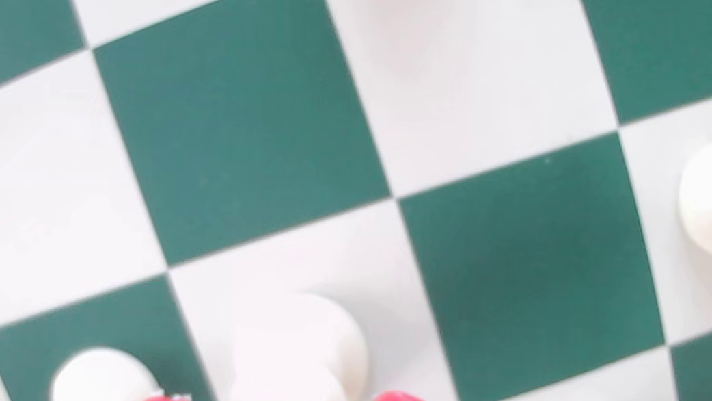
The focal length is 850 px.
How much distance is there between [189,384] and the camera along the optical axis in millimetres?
131

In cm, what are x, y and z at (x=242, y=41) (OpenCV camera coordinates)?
(-1.6, -2.4, 12.2)

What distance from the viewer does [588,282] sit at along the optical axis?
0.418ft

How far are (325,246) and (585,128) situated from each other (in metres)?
0.044

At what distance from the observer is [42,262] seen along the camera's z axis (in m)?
0.128

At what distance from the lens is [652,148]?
0.124 m

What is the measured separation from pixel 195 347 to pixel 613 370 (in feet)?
0.222

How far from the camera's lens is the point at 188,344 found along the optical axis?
0.426 ft

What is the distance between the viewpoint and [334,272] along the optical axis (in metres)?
0.128

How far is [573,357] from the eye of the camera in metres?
0.129

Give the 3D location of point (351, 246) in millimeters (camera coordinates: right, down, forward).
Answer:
(-1, 7, 127)

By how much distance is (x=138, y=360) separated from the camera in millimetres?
130

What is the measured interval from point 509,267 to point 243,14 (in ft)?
0.181

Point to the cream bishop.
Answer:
(292, 393)

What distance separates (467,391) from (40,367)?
70 mm
